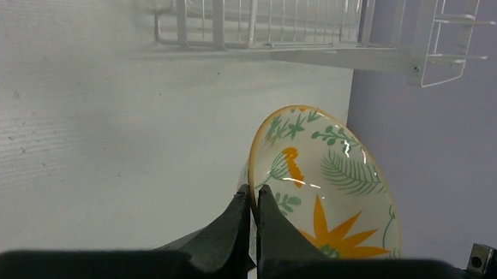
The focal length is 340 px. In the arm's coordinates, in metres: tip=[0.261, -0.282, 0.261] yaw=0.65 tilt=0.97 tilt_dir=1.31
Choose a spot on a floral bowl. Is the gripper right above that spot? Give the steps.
Floral bowl: pixel (327, 184)
Spot straight below the gripper: (52, 123)
Offset right in the picture ≈ 0.072 m
Offset up in the picture ≈ -0.013 m
Picture right, in the arm's axes = (cos(yaw), sin(yaw)) = (cos(0.65), sin(0.65)) = (0.796, 0.605)
Picture up, in the arm's axes = (-sin(yaw), cos(yaw)) = (-0.605, 0.796)
Move = offset right × picture right + offset up × picture up = 0.072 × (0.796, 0.605) + (-0.013) × (-0.605, 0.796) = (0.065, 0.033) m
Goal = tip + move = (0.261, -0.282) + (0.065, 0.033) = (0.326, -0.249) m
Distance to move = √(0.065² + 0.033²) = 0.073 m
Lined up (within 0.02 m)? 0.073 ≥ 0.02, so no
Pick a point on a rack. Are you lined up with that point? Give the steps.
Rack: pixel (296, 2)
Spot straight below the gripper: (52, 123)
Offset right in the picture ≈ 0.351 m
Offset up in the picture ≈ 0.133 m
Picture right, in the arm's axes = (cos(yaw), sin(yaw)) = (cos(0.65), sin(0.65)) = (0.796, 0.605)
Picture up, in the arm's axes = (-sin(yaw), cos(yaw)) = (-0.605, 0.796)
Move = offset right × picture right + offset up × picture up = 0.351 × (0.796, 0.605) + 0.133 × (-0.605, 0.796) = (0.199, 0.318) m
Goal = tip + move = (0.261, -0.282) + (0.199, 0.318) = (0.460, 0.036) m
Distance to move = √(0.199² + 0.318²) = 0.375 m
Lined up (within 0.02 m)? 0.375 ≥ 0.02, so no
